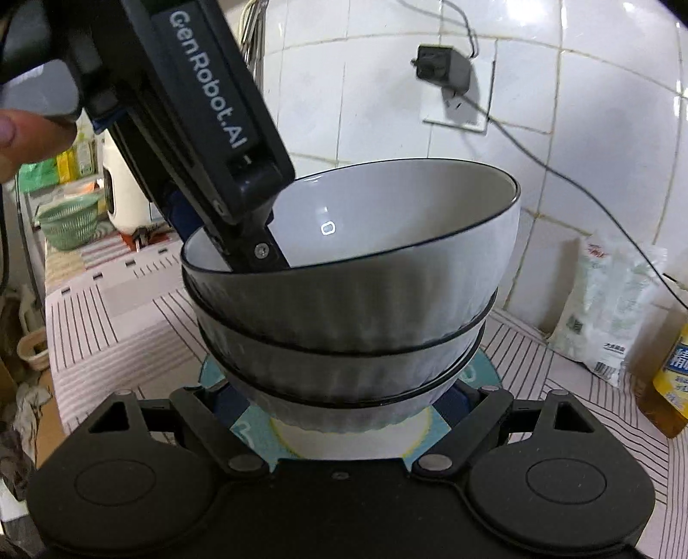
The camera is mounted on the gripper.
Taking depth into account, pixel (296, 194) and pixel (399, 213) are 0.046 metres apart.
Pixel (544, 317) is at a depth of 0.337 metres.
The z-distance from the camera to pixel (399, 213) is 0.135 metres.
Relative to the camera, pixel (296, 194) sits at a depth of 0.136 metres.
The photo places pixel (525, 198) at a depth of 0.307 metres.
